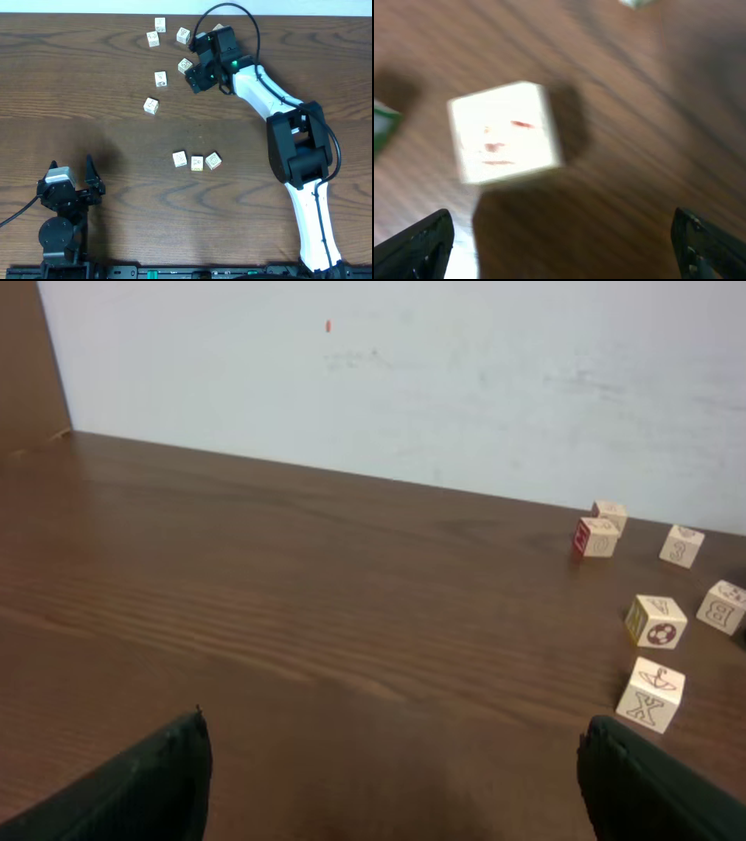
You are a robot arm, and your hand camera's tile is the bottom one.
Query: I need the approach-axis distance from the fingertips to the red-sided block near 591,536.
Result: 37.7 centimetres or so.
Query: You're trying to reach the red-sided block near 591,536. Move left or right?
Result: It's right for the red-sided block near 591,536.
